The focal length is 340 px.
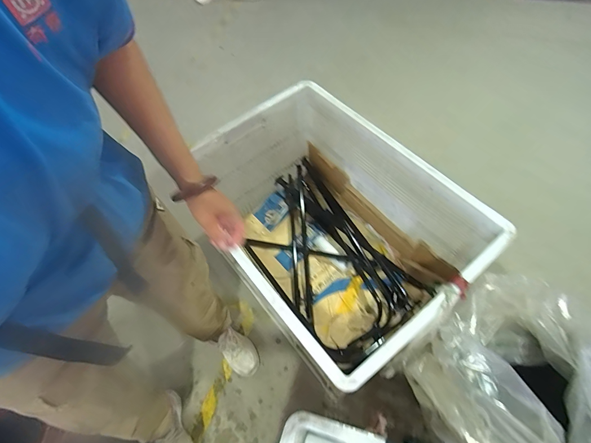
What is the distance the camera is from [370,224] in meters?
1.35

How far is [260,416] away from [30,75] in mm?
1146

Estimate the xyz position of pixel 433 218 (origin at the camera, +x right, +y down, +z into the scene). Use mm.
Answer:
(418, -8, 1026)

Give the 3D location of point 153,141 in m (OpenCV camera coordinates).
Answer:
(-0.204, -0.115, 0.486)

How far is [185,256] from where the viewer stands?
0.69 m

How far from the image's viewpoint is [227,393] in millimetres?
1149

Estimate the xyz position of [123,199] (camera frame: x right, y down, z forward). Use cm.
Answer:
(-24.4, -3.2, 48.2)

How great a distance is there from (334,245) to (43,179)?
116.6 centimetres

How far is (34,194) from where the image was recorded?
0.796ft

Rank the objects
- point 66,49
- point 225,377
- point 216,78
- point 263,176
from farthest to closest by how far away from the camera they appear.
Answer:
point 216,78 → point 263,176 → point 225,377 → point 66,49

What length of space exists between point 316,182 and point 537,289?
851mm

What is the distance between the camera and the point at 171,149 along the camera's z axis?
19.23 inches

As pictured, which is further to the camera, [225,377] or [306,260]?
[306,260]

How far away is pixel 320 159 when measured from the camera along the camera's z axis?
1372 millimetres

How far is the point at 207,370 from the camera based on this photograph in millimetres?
1193

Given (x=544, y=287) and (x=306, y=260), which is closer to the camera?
(x=544, y=287)

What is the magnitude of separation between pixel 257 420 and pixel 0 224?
1083 mm

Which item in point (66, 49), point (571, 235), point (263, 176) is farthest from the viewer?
point (571, 235)

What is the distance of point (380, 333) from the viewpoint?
115.9 centimetres

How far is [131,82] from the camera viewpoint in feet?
1.43

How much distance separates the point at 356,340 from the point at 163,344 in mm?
719

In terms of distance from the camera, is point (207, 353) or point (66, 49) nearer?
point (66, 49)

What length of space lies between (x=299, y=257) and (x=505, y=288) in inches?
27.63
